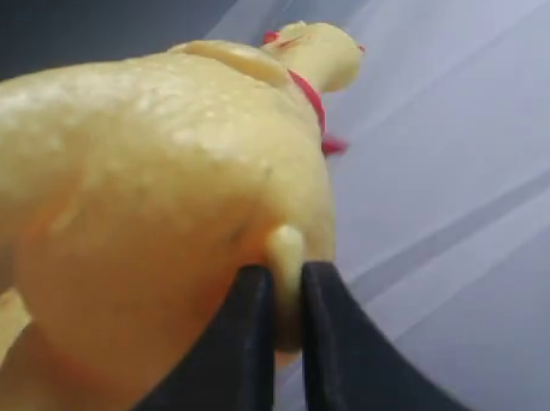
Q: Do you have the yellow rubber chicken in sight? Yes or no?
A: Yes
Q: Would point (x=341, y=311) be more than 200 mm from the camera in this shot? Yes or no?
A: No
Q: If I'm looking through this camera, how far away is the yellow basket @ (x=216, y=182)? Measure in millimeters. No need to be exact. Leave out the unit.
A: No yellow basket visible
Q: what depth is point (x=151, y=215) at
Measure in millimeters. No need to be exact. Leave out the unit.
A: 119
